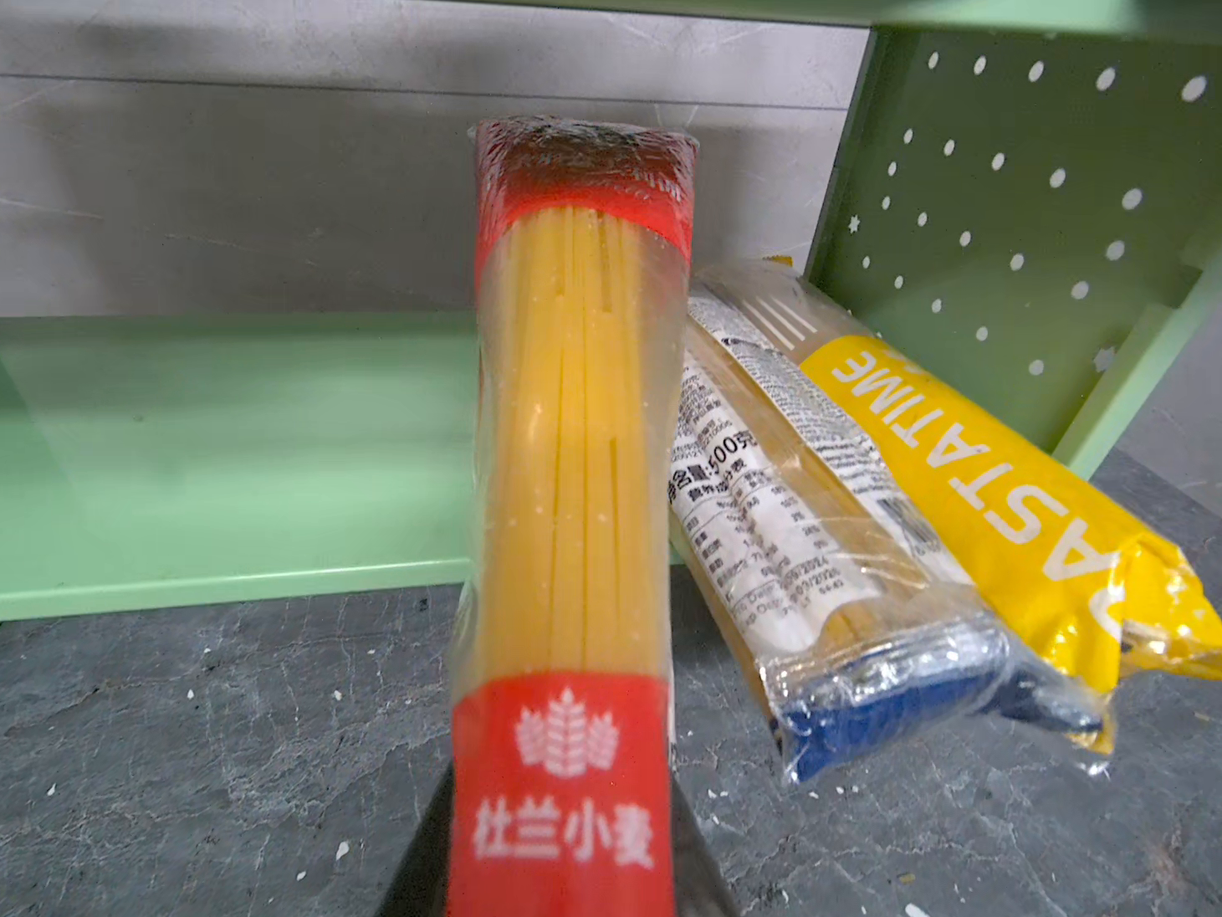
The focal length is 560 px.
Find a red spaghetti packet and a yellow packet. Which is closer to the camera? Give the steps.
Red spaghetti packet: at (562, 904), depth ≈ 4.9 cm
Yellow packet: at (1086, 583), depth ≈ 14.2 cm
Comparison: 4.9 < 14.2
Closer: red spaghetti packet
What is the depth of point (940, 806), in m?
0.258
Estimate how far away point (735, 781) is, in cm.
26.3
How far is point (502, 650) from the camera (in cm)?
6.3
